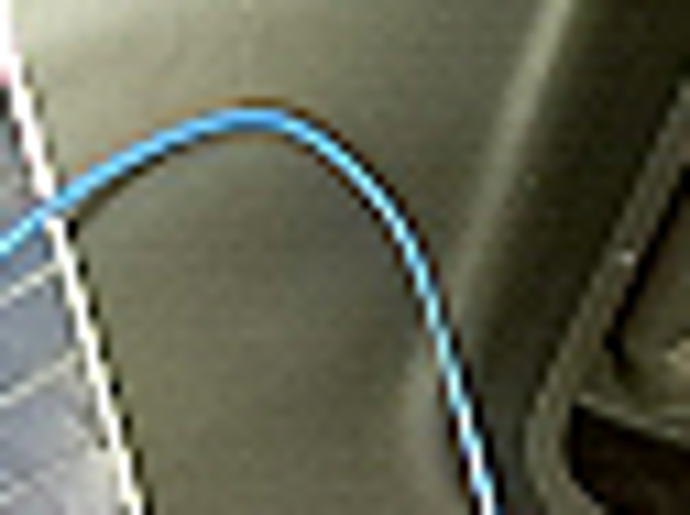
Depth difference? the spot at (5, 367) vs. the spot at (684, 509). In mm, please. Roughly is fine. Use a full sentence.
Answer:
In this image, the spot at (5, 367) is behind the spot at (684, 509) by roughly 319 mm.
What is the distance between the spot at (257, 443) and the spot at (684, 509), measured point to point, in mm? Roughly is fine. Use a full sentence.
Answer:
The spot at (684, 509) lies at a distance from the spot at (257, 443) of about 135 mm.
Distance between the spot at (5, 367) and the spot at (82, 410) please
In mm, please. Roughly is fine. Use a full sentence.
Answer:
A string stretched from the spot at (5, 367) to the spot at (82, 410) would measure 49 mm.
